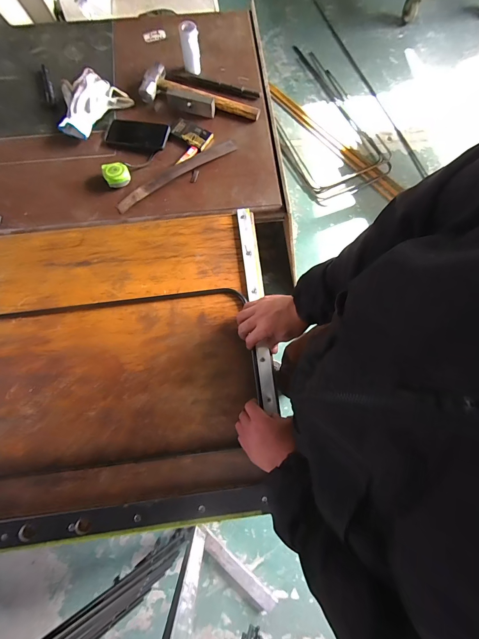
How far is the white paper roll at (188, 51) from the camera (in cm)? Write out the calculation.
Endpoints: (187, 20), (194, 75)
Real size ~ 14.3 cm
Size in the image = sqrt((194 - 187)**2 + (75 - 20)**2) = 55 px
Focal length ~ 290 px
Distance = focal length * real size / size in the image = 290 * 14.3 / 55 = 75.4 cm
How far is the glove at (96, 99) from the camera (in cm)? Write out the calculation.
Endpoints: (59, 131), (118, 88)
Real size ~ 18.8 cm
Size in the image = sqrt((118 - 59)**2 + (131 - 88)**2) = 73 px
Distance = focal length * real size / size in the image = 290 * 18.8 / 73 = 74.7 cm
